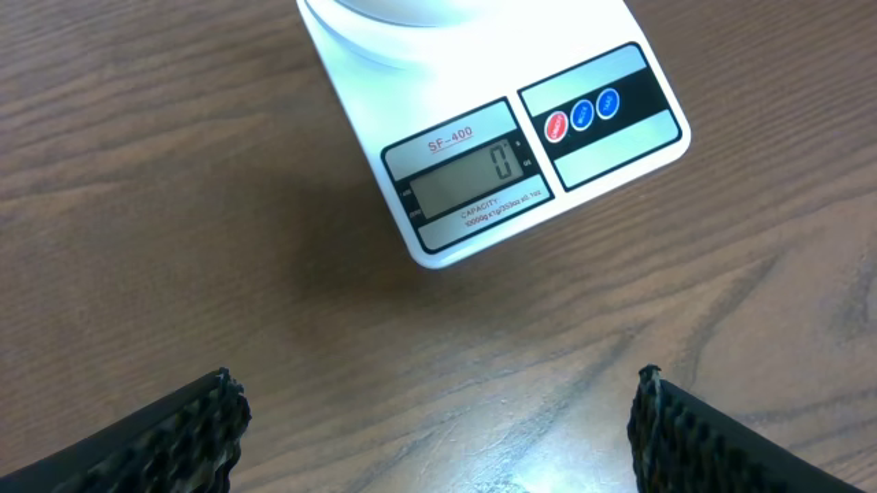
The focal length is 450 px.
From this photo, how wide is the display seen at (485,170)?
0.8 inches
